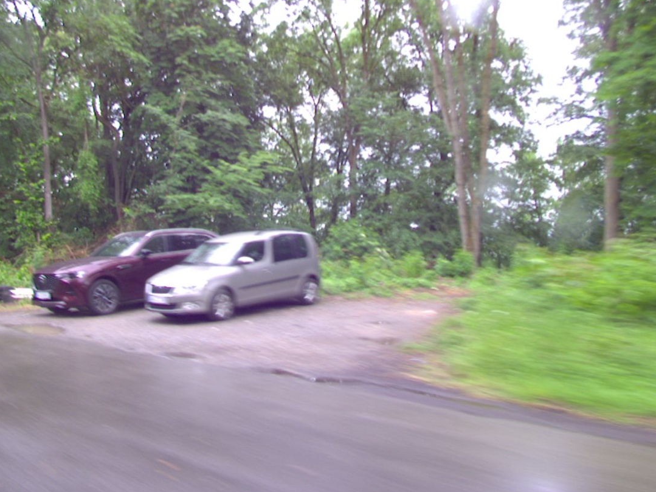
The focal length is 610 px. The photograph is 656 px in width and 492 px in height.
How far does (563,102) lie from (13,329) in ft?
108

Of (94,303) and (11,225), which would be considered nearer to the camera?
(94,303)

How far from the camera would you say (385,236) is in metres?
27.7

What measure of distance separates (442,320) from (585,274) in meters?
2.62

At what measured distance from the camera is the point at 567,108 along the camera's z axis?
35.4 metres

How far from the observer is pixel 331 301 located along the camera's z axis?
1393cm

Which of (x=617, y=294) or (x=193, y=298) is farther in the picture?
(x=193, y=298)

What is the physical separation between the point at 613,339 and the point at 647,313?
168 cm

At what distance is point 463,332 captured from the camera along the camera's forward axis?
26.3ft

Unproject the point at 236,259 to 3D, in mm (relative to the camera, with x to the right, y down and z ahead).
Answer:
(-1728, 256, 11326)

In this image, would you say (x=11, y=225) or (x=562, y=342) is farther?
(x=11, y=225)

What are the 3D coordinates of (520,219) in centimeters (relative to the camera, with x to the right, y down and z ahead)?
(965, -129, 3181)

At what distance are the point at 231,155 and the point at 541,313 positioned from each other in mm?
18240

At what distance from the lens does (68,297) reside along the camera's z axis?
11712mm

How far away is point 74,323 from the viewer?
37.7 feet

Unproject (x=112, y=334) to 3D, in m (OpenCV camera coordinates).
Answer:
(-3.67, 1.45, 9.99)

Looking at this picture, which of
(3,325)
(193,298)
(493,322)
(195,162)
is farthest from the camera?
(195,162)

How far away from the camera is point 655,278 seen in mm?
8235

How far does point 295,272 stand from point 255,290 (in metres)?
1.21

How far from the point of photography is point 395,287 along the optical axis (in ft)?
51.9

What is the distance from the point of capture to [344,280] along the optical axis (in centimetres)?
1722

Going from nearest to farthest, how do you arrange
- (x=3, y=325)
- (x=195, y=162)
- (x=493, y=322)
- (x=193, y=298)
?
(x=493, y=322), (x=193, y=298), (x=3, y=325), (x=195, y=162)

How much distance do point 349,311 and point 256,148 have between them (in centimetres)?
1398
